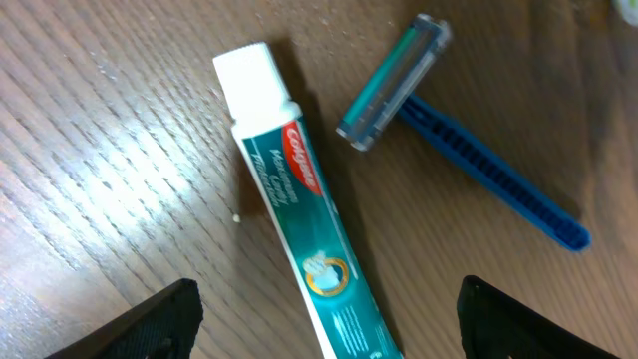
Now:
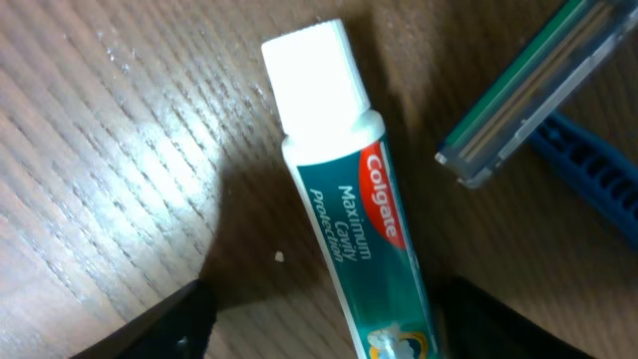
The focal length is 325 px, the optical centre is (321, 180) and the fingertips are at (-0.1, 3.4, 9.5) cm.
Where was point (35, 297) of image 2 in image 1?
[34, 268]
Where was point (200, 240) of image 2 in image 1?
[174, 209]
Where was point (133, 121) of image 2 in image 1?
[118, 117]
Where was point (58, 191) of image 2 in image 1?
[56, 176]
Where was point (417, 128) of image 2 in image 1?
[329, 115]
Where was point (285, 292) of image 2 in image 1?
[242, 247]
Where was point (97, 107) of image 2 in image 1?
[90, 108]
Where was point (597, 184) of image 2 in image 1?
[450, 147]
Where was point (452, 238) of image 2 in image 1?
[363, 196]
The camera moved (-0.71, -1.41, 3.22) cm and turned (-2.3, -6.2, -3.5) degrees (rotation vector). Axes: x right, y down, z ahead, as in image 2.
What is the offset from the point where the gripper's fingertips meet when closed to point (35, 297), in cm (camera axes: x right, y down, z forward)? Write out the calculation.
Same point in image 1: (34, 268)
Lens distortion: small
Corrected for the turn = (34, 268) rotated by (2.3, 6.2, 3.5) degrees = (89, 233)
Parallax in y = 233 - 297 = -64 px
Pixels from centre = 233 - 180 = 53 px
Depth = (focal length * move down - pixels from centre * move ahead) / parallax = (325 * (-1.41) - 53 * 3.22) / (-64) = (-458.25 - 170.66) / (-64) = -628.91 / (-64) = 9.8 cm
Right of the camera ≈ -8.8 cm
Down from the camera ≈ 3.6 cm
From the fingertips = (right, down, depth) - fingertips = (-8.8, 3.6, 9.8) - (-0.1, 3.4, 9.5) = (-8.7, 0.2, 0.3) cm
If I closed now, would that point be between the fingertips? no
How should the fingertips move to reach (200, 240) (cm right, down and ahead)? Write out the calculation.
Same point in image 1: (174, 209)
Lens distortion: small
Corrected for the turn = (174, 209) rotated by (2.3, 6.2, 3.5) degrees = (214, 187)
Parallax in y = 187 - 240 = -53 px
Pixels from centre = 187 - 180 = 7 px
Depth = (focal length * move down - pixels from centre * move ahead) / parallax = (325 * (-1.41) - 7 * 3.22) / (-53) = (-458.25 - 22.54) / (-53) = -480.79 / (-53) = 9.1 cm
Right of the camera = (x - centre x) * depth / focal length = (200 - 321) * 9.1 / 325 = -3.4 cm
Down from the camera = (y - centre y) * depth / focal length = (240 - 180) * 9.1 / 325 = 1.7 cm
From the fingertips = (right, down, depth) - fingertips = (-3.4, 1.7, 9.1) - (-0.1, 3.4, 9.5) = (-3.3, -1.7, -0.4) cm
If I closed now, would that point be between the fingertips? maybe
